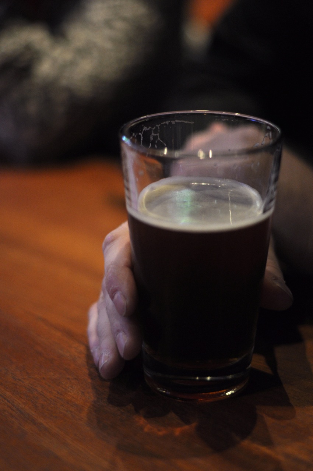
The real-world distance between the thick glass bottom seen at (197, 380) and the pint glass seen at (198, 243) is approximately 8 cm.
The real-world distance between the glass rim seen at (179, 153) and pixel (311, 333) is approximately 17 cm.
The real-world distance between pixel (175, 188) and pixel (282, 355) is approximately 13 cm.
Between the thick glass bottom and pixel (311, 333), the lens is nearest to the thick glass bottom.
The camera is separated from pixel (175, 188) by 38 cm.
